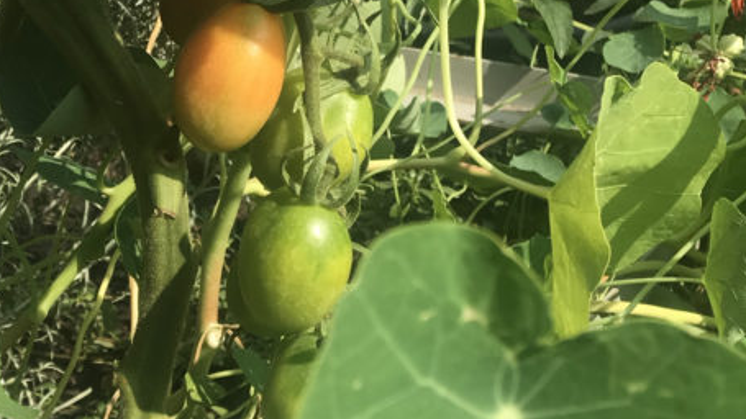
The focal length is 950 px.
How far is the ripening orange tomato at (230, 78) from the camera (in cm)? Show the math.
Edges: (230, 3), (230, 152)
True size ~ 6.9 cm
Apparent size = 152 - 3 = 149 px
Distance from the camera = focal length * true size / apparent size = 950 * 6.9 / 149 = 44.0 cm
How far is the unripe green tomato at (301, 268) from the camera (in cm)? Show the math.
Edges: (293, 201), (293, 334)
True size ~ 6.1 cm
Apparent size = 334 - 201 = 133 px
Distance from the camera = focal length * true size / apparent size = 950 * 6.1 / 133 = 43.6 cm
